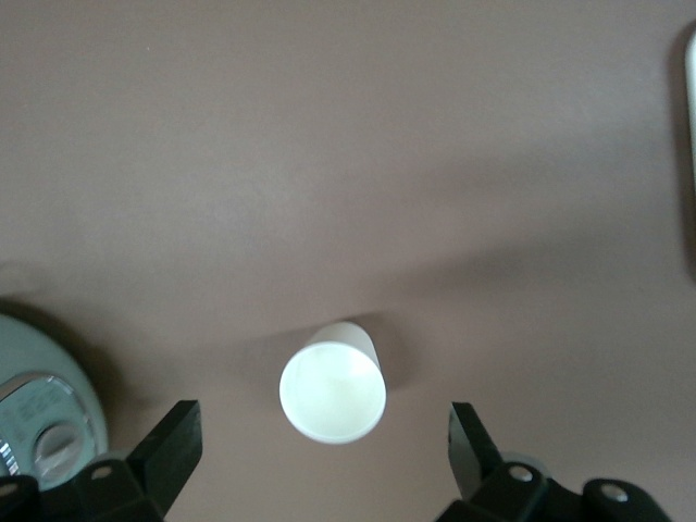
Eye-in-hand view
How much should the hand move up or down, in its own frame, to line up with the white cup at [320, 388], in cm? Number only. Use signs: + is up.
-3.9
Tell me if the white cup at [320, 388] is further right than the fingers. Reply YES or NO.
NO
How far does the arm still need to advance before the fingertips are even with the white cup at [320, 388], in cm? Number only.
13.8
